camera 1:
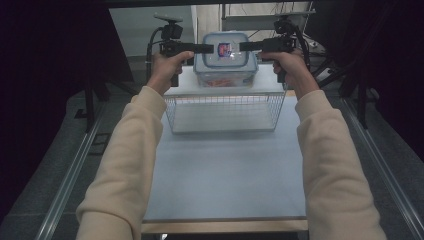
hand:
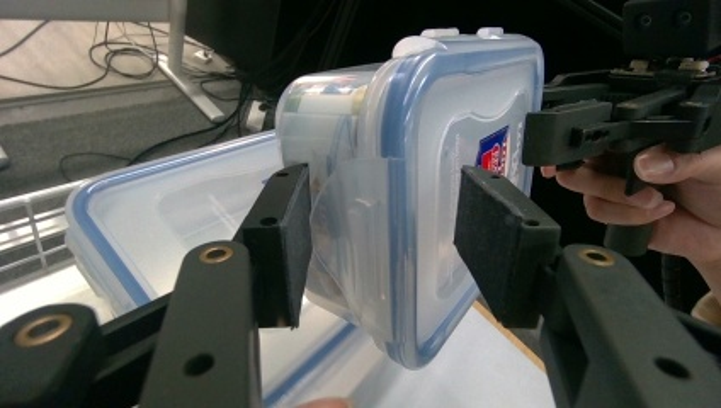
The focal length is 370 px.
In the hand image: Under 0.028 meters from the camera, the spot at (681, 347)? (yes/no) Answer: No.
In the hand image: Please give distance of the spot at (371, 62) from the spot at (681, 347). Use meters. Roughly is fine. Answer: approx 1.47 meters
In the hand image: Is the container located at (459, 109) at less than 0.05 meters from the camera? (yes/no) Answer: No.
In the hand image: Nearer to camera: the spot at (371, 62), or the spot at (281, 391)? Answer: That would be the spot at (281, 391).
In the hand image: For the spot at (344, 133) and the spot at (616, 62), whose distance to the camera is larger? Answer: The spot at (616, 62), by depth.
